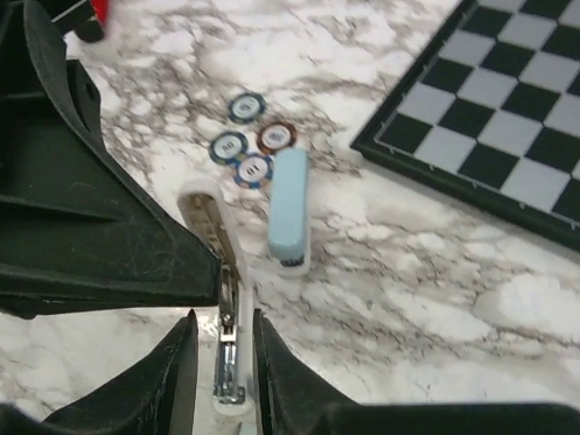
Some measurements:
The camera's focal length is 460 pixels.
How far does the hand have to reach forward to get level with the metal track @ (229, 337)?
about 0.100 m
